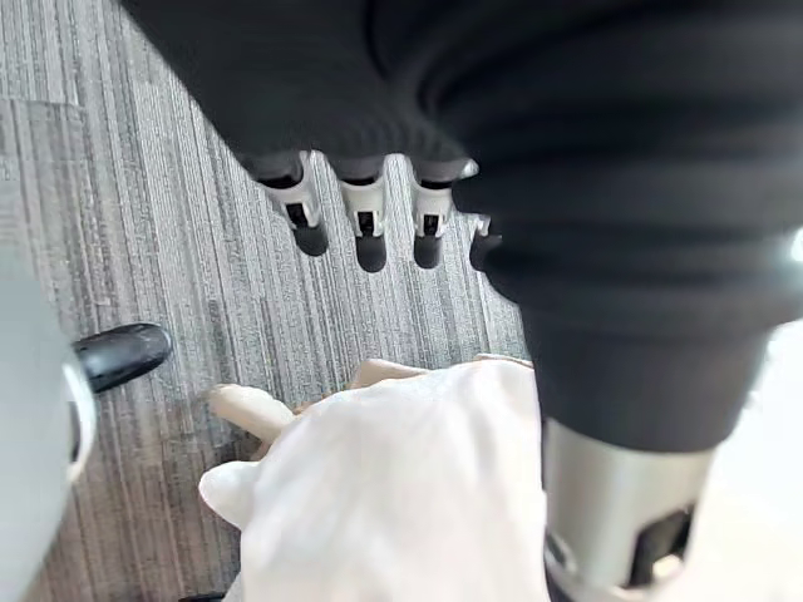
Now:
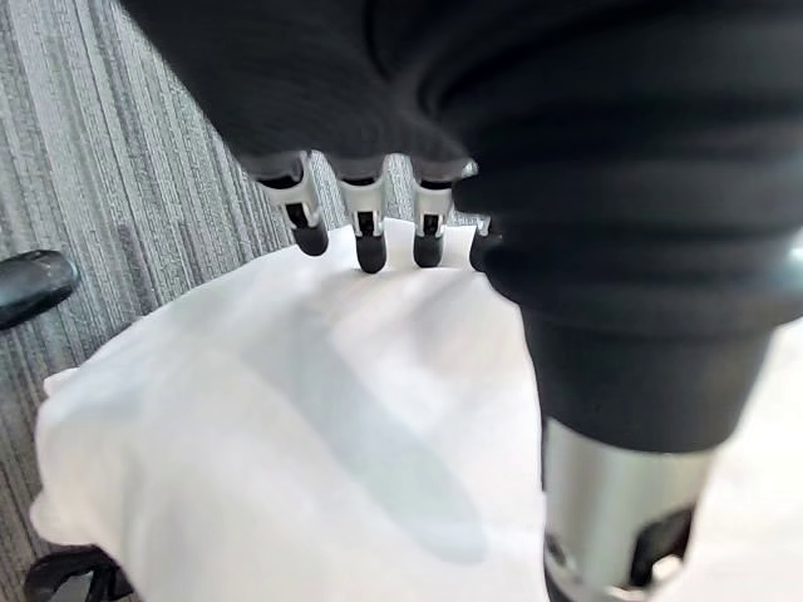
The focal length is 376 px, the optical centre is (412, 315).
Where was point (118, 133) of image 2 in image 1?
[217, 221]
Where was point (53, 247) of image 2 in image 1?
[152, 319]
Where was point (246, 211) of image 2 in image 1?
[317, 288]
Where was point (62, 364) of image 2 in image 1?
[146, 425]
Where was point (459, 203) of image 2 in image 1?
on the gripper
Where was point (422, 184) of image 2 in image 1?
on the gripper
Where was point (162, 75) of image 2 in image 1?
hidden
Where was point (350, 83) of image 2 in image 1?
on the gripper
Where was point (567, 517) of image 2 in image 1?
on the gripper
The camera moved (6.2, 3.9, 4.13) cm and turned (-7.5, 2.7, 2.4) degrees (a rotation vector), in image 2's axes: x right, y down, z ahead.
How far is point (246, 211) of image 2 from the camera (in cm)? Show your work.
Match in image 1: (317, 288)
Lens distortion: small
With the camera's turn undone = (317, 288) rotated by (7.5, -2.7, -2.4) degrees = (294, 242)
Disparity in x = 294 - 246 = 48 px
Pixels from centre = 294 - 412 = -118 px
Depth = (focal length * move right - pixels from centre * move ahead) / disparity = (376 * 6.2 - (-118) * 4.13) / 48 = (2331.2 - (-487.34)) / 48 = 2818.54 / 48 = 58.7 cm
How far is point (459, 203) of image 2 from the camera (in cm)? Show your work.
Match in image 1: it moves with the camera, so can't triangulate
Estimated depth ≈ 6.5 cm
